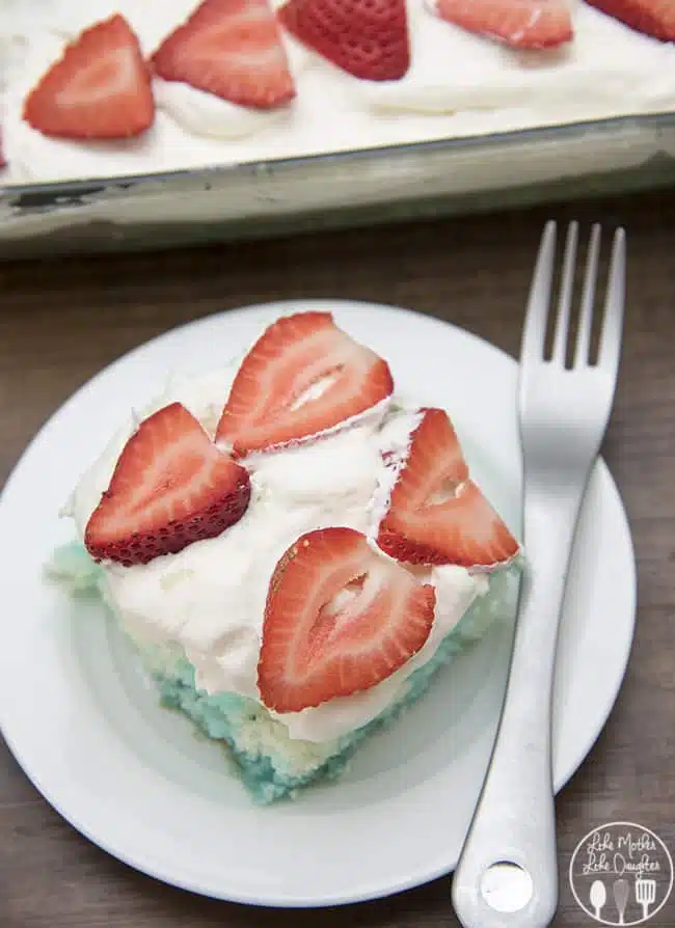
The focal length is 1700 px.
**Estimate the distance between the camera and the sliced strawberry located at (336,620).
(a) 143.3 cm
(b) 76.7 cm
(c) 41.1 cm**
(c)

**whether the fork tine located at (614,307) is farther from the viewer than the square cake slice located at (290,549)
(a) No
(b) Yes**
(b)

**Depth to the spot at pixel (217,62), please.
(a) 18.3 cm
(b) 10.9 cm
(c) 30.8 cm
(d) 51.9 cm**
(d)

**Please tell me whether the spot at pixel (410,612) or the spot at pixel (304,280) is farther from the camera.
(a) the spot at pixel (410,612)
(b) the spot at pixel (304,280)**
(b)

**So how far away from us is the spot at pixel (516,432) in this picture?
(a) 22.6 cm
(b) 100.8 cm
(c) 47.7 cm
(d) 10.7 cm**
(c)

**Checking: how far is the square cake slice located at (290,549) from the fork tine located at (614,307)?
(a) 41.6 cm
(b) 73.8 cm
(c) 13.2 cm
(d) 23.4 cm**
(c)

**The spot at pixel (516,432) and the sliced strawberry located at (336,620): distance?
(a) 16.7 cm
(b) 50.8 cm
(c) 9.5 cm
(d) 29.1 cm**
(c)

